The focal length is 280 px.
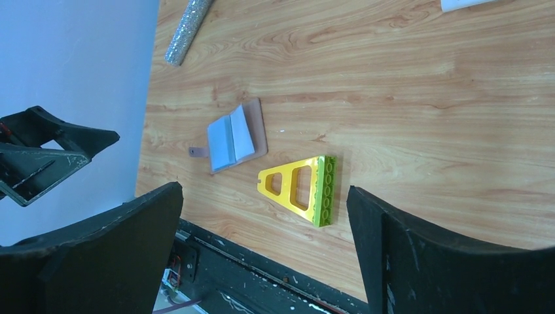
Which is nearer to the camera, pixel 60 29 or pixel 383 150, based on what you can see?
pixel 383 150

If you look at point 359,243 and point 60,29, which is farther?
point 60,29

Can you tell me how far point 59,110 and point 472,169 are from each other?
0.865 metres

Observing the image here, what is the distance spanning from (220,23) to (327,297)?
56.0 centimetres

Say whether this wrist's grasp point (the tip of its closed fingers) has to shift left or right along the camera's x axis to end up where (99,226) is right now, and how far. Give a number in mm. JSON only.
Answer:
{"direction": "left", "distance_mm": 51}

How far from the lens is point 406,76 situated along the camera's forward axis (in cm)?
34.2

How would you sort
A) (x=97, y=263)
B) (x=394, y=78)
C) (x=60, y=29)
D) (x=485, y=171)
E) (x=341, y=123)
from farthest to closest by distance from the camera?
(x=60, y=29) → (x=341, y=123) → (x=394, y=78) → (x=485, y=171) → (x=97, y=263)

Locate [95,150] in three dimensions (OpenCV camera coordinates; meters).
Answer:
(-0.265, -0.008, 0.413)

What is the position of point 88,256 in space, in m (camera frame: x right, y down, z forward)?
(-0.050, 0.027, 0.074)

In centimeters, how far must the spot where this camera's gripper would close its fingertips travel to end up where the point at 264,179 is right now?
31.2

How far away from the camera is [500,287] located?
52 mm

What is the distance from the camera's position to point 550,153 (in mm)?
254

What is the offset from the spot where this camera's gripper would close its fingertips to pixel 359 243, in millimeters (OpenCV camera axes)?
(44, 21, -24)

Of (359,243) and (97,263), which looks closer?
(97,263)

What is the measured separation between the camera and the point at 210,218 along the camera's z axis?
57.0 centimetres

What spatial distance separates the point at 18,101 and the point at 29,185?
0.482 meters

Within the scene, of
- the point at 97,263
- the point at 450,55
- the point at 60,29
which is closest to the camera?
the point at 97,263

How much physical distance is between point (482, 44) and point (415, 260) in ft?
1.047

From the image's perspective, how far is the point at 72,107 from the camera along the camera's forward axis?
0.721 m

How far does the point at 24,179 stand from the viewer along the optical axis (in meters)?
0.314

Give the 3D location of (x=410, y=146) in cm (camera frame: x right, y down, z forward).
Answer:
(16.2, -1.0, 33.3)

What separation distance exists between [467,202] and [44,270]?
34.3 centimetres

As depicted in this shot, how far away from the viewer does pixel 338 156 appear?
0.395m

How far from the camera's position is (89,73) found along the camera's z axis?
742mm

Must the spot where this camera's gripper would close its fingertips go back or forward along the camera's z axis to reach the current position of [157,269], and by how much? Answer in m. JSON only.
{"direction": "back", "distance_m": 0.032}

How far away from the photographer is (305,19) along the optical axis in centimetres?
45.1

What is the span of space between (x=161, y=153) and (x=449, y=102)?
2.108 feet
